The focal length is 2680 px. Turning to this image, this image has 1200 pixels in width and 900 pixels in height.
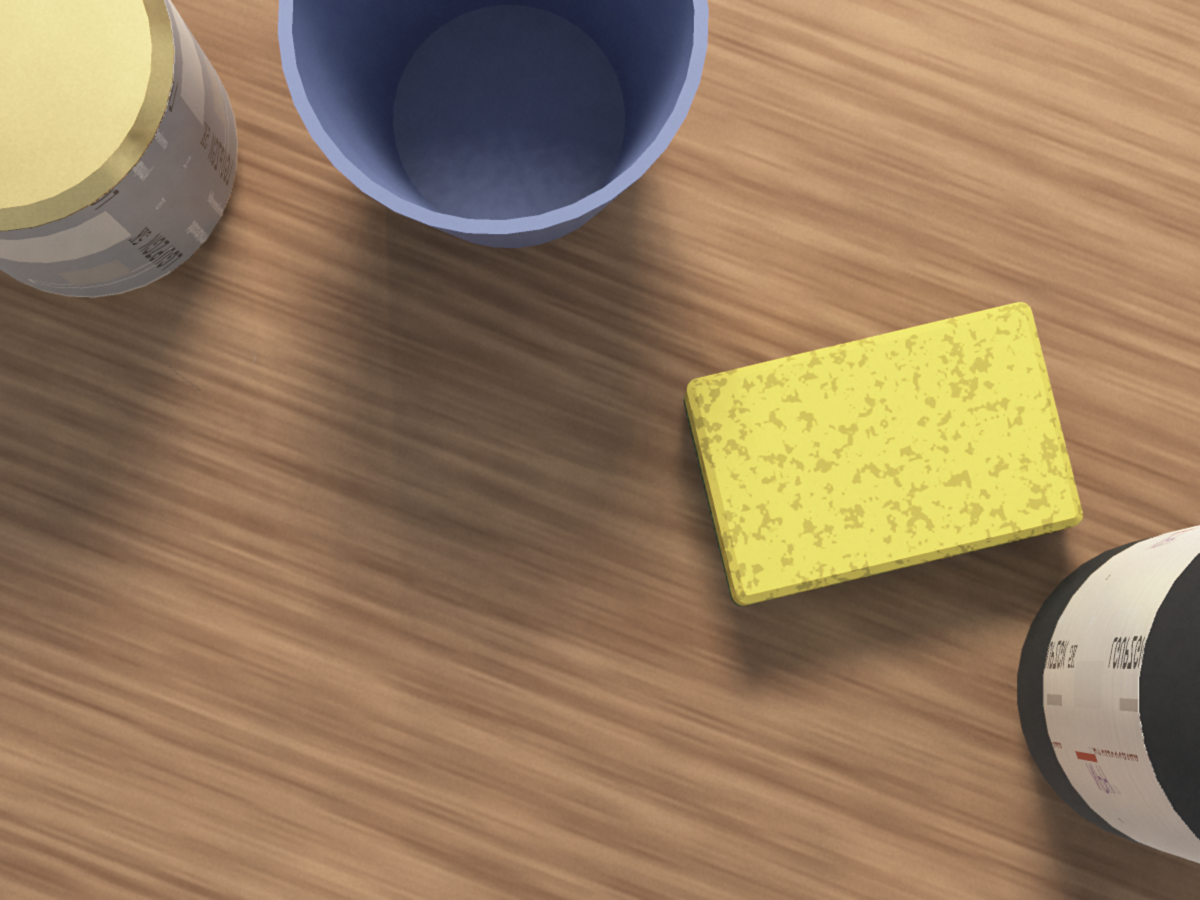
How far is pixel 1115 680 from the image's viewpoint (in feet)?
1.758

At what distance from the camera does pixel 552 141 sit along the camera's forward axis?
66.9 centimetres

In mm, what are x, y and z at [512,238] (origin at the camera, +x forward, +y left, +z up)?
(597, 20, 47)

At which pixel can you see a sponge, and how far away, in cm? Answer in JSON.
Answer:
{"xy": [881, 454], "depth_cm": 63.8}

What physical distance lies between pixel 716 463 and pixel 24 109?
0.600ft

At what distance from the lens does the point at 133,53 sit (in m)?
0.563

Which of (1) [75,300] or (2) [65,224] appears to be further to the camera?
(1) [75,300]

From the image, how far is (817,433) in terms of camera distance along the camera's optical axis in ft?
2.095

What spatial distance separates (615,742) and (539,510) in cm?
6.0

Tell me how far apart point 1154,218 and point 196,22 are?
246 mm

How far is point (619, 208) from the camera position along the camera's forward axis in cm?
67.2

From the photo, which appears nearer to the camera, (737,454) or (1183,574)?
(1183,574)

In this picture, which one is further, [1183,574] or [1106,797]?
[1106,797]

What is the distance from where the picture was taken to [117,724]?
66.1cm

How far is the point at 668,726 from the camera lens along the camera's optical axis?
2.170 ft

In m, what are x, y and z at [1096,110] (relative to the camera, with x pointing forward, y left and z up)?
(0.674, -0.125, 0.085)

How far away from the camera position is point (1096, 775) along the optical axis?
57.8 cm

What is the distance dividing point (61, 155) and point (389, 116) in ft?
0.400
